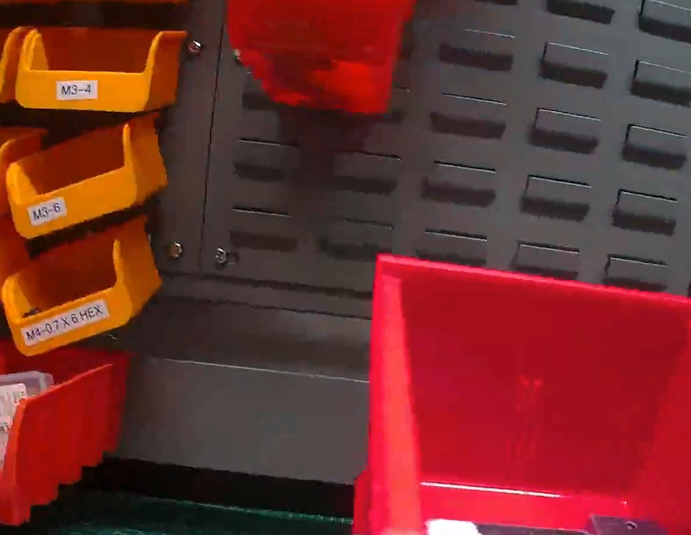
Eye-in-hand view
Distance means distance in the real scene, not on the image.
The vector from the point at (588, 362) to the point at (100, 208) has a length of 0.305 m.
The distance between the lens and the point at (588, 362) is 0.234 m.
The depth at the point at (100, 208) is 0.376 m.
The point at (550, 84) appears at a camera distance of 0.447 m.
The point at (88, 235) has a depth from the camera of 0.454 m.
